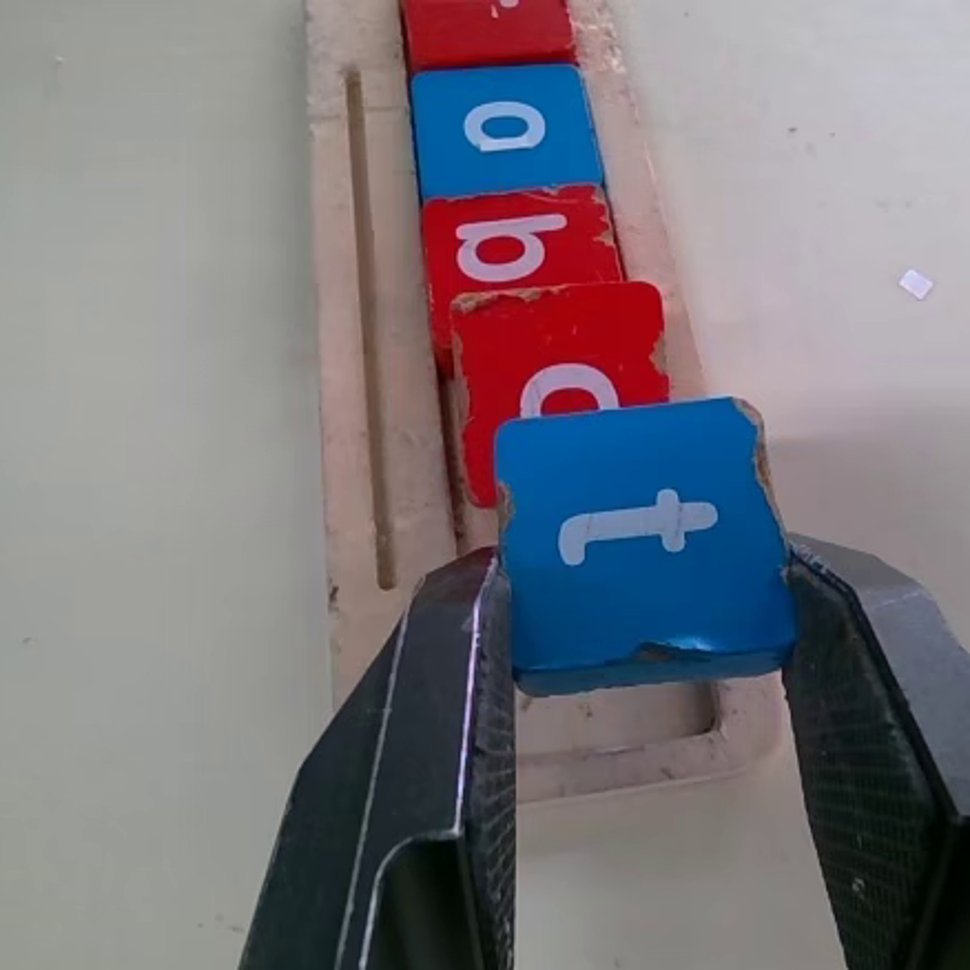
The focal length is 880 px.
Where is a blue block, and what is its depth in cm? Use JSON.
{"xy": [645, 552], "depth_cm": 9.4}
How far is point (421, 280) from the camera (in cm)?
14.8
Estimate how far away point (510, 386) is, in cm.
12.6
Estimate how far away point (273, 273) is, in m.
0.154
